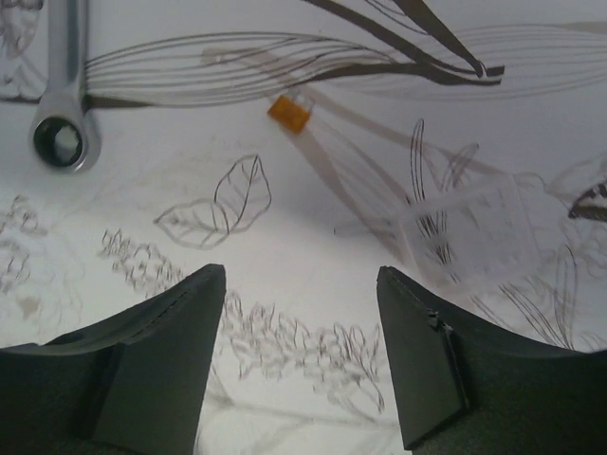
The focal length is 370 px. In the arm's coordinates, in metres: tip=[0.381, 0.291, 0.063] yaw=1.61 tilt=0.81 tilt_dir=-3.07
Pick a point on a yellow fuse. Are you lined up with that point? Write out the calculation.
Yellow fuse: at (291, 109)
Going straight down, the gripper lands at: (300, 256)
Gap right in the image ~ -0.004 m
Gap up in the image ~ 0.076 m
Image right, in the arm's axes = (cos(yaw), sin(yaw)) = (cos(1.61), sin(1.61)) = (-0.039, 0.999)
Image up, in the arm's axes = (-sin(yaw), cos(yaw)) = (-0.999, -0.039)
Move = gap right * image right + gap up * image up = -0.004 * (-0.039, 0.999) + 0.076 * (-0.999, -0.039) = (-0.076, -0.007) m
Target = tip + move = (0.381, 0.291) + (-0.076, -0.007) = (0.305, 0.284) m
Distance to move = sqrt((-0.076)**2 + (-0.007)**2) = 0.076 m
Lined up (within 0.02 m)? 0.076 >= 0.02, so no
